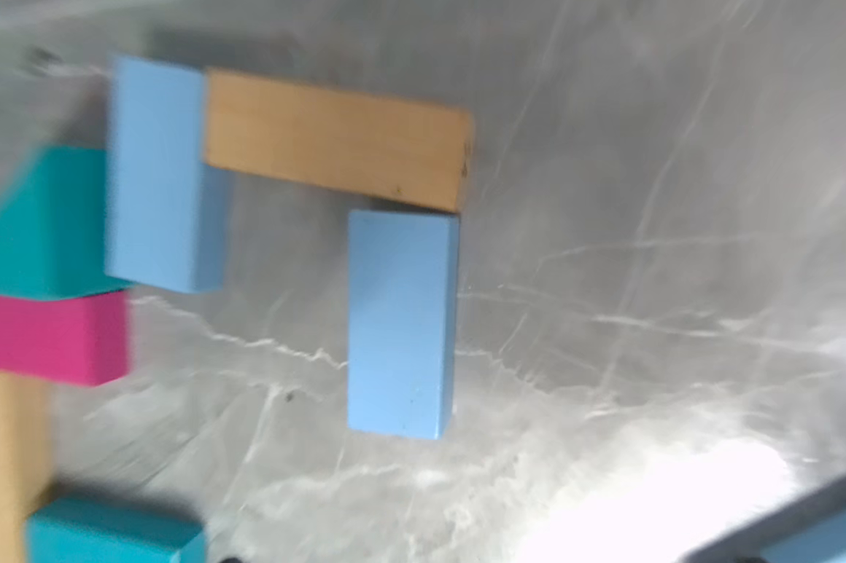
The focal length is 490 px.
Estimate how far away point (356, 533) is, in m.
0.17
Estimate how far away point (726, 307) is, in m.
0.14
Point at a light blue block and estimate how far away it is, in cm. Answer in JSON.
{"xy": [167, 197], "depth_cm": 14.3}
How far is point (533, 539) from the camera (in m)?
0.16
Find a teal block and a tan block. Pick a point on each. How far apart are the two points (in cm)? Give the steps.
Teal block: pixel (36, 255), depth ≈ 13.8 cm
Tan block: pixel (376, 146), depth ≈ 13.2 cm
Offset in the image plane ≈ 10.1 cm
Depth offset = 13.8 - 13.2 = 0.6 cm
Straight-line distance = √(offset in the image plane² + depth offset²) = √(10.1² + 0.6²) = 10.1 cm
